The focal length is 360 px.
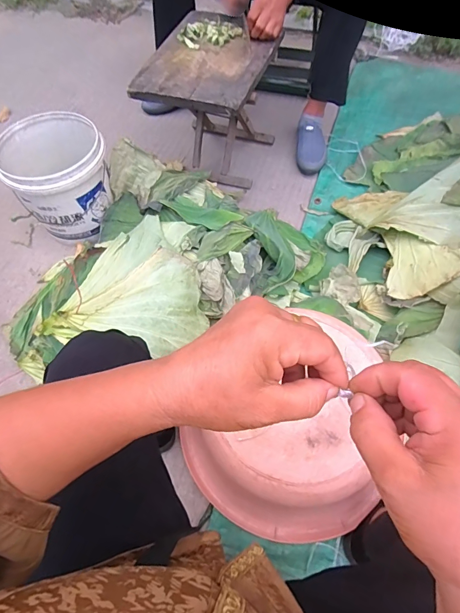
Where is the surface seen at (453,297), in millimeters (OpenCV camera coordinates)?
(495, -19, 793)

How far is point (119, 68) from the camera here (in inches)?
62.61

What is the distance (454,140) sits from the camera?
3.903ft

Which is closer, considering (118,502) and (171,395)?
(171,395)

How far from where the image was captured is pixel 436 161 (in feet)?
3.745

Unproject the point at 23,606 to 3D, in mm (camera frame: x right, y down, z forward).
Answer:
(-106, 154, 183)

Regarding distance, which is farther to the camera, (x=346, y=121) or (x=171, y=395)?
(x=346, y=121)

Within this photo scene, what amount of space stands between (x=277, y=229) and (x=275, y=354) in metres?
0.882

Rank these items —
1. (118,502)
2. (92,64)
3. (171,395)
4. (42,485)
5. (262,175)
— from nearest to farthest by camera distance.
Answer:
(171,395) < (42,485) < (118,502) < (262,175) < (92,64)

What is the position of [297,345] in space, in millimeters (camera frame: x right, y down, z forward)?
(36, 21, 194)

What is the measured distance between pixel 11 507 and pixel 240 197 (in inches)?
42.26

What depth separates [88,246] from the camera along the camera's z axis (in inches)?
41.72

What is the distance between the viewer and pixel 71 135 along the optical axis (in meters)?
1.027

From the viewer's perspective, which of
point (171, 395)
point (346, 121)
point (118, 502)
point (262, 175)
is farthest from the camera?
point (346, 121)

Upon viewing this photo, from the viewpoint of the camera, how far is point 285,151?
4.206 feet

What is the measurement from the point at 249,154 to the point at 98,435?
48.29 inches

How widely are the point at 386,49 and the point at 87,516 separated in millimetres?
2017

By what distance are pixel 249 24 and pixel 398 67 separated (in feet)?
3.001

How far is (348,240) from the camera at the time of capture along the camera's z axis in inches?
40.07

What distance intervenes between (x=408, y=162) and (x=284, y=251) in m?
0.604

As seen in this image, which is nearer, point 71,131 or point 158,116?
point 71,131

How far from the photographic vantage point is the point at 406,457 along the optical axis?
0.177 meters

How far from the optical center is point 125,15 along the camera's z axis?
180.6 centimetres
